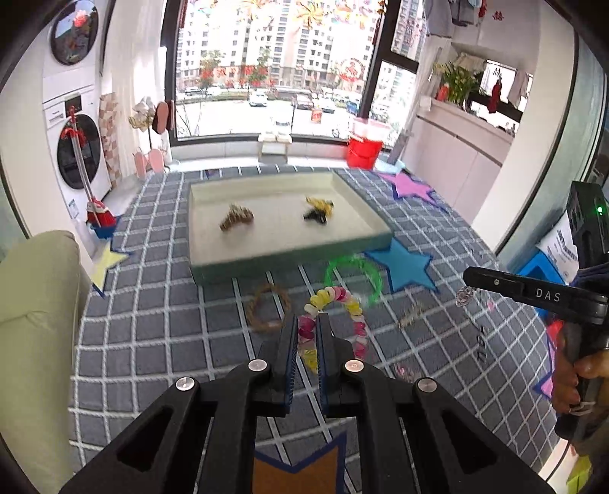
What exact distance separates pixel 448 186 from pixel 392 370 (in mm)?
1874

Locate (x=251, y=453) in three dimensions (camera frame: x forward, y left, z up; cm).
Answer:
(4.4, 1.4, -5.0)

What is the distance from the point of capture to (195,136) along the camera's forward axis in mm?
1692

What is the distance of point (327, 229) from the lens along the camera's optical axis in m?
0.364

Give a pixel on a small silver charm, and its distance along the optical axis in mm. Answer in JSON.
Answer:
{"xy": [465, 295], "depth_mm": 195}

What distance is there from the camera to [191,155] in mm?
1744

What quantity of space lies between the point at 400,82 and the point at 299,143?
3.966 feet

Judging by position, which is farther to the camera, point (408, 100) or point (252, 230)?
point (408, 100)

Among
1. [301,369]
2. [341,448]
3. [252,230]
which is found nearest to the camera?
[341,448]

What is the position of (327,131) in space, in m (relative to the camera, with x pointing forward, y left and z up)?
(1.971, -0.190, 1.208)

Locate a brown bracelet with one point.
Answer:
[268,308]

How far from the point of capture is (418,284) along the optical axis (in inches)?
12.34

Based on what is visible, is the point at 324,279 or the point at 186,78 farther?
the point at 186,78

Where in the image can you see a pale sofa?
(34,327)

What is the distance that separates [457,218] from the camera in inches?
19.62

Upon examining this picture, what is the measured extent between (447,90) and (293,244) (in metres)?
2.263

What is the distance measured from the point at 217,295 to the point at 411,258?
29.0cm

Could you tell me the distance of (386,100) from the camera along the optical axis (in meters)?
1.785

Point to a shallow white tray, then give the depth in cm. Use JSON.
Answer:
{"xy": [289, 253], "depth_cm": 27.7}

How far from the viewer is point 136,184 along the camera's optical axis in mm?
1381

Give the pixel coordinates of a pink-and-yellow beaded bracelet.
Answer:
[339,298]

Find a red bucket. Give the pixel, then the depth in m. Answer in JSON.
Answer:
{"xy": [364, 150], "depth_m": 1.816}

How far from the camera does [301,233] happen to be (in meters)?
0.347
